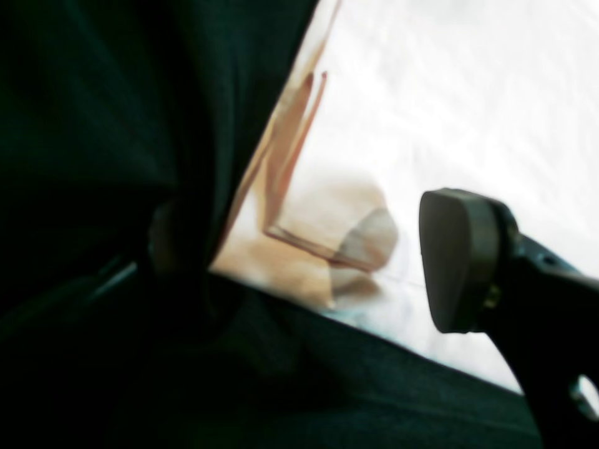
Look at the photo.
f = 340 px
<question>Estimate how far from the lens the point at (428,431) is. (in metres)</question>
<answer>0.120 m</answer>
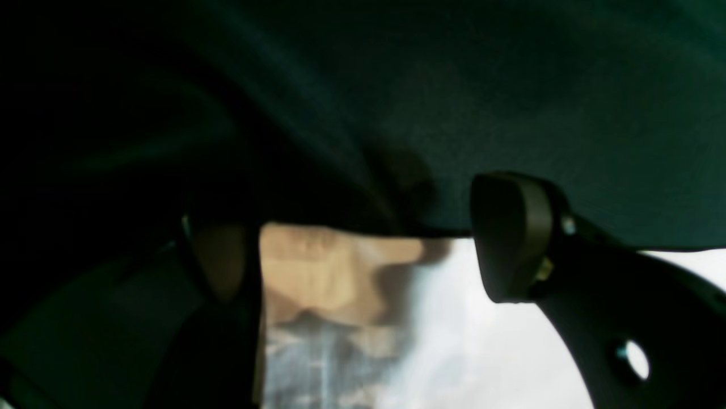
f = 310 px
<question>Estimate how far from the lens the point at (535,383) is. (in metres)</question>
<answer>0.139 m</answer>
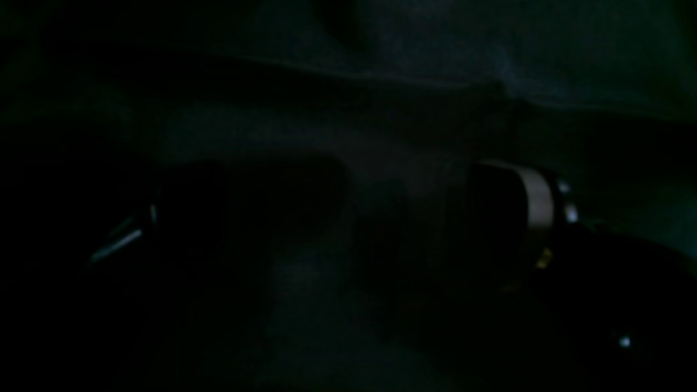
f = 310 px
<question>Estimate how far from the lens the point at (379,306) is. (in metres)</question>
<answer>0.159 m</answer>
